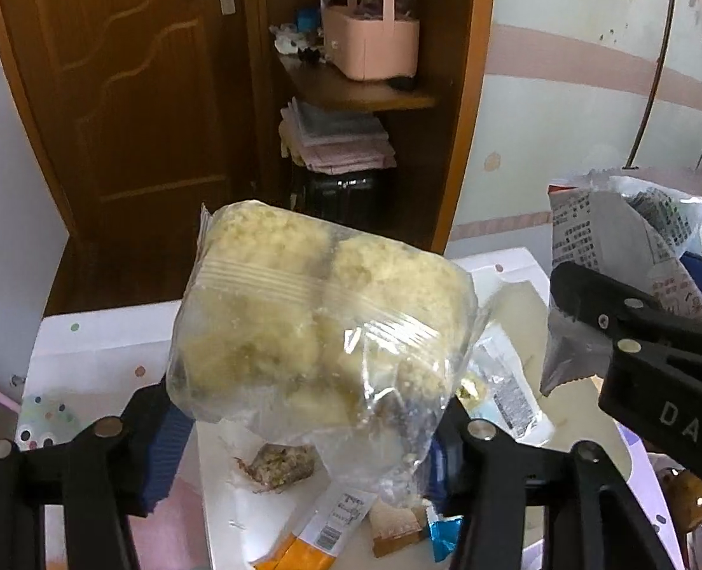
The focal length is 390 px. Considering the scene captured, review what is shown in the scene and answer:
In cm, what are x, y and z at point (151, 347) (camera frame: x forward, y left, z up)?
(38.1, 21.3, -7.2)

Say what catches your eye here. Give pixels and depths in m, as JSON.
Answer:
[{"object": "pink dotted table", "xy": [166, 555], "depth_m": 0.244}, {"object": "pink basket", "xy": [370, 40], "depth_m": 0.727}, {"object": "wooden door", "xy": [116, 46], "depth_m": 0.898}, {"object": "white tray", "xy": [230, 542], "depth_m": 0.228}]

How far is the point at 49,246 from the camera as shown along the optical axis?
3.725ft

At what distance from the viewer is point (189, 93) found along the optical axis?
1111 mm

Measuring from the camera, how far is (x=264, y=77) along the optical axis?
44.74 inches

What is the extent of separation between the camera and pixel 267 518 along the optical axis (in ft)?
0.91

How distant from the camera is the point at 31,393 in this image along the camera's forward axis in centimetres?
31.6

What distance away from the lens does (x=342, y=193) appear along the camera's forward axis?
109.5 centimetres

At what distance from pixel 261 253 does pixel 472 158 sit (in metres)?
0.88

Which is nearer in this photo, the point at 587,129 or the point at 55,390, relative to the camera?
the point at 55,390

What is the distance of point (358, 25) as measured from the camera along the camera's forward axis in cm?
69.6

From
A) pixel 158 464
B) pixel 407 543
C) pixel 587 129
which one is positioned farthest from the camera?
pixel 587 129

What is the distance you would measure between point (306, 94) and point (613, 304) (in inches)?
31.57

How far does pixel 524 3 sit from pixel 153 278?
141.1cm

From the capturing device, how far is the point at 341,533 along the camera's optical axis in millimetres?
253

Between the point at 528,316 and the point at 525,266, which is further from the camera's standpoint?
the point at 525,266

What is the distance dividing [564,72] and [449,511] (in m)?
1.00

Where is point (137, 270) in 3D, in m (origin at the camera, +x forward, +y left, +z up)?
(1.310, 0.795, 0.046)
